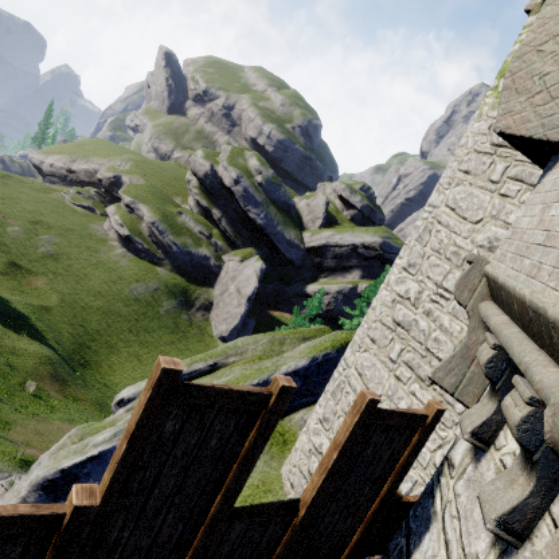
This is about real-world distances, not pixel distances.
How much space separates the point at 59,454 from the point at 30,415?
39.0 feet

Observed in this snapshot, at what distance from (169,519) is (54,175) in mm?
67514

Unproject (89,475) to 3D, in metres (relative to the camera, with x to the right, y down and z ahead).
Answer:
(-4.55, 4.61, 10.83)

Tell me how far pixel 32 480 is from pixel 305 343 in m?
7.59

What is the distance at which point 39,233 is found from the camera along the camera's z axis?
1684 inches

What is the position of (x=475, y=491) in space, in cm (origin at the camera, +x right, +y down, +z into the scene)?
(151, 161, 347)

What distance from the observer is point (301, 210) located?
184 feet

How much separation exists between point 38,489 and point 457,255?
426 inches

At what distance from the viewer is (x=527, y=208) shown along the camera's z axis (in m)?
4.03

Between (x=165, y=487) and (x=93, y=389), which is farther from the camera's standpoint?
(x=93, y=389)

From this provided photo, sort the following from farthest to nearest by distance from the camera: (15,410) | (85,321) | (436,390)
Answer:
(85,321) → (15,410) → (436,390)

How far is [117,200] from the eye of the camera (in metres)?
57.8

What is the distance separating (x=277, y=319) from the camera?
160 ft

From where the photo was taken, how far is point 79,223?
4840cm

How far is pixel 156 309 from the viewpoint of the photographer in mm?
42591

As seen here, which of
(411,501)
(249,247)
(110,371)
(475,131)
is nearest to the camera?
(411,501)

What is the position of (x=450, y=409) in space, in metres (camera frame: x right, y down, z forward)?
(2.69, 1.99, 6.92)

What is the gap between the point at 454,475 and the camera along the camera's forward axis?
157 inches

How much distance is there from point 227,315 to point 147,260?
11.1 m

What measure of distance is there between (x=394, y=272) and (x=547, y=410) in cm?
709

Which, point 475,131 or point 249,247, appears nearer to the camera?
point 475,131

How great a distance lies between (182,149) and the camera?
73181mm

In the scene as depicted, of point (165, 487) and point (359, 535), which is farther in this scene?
point (359, 535)
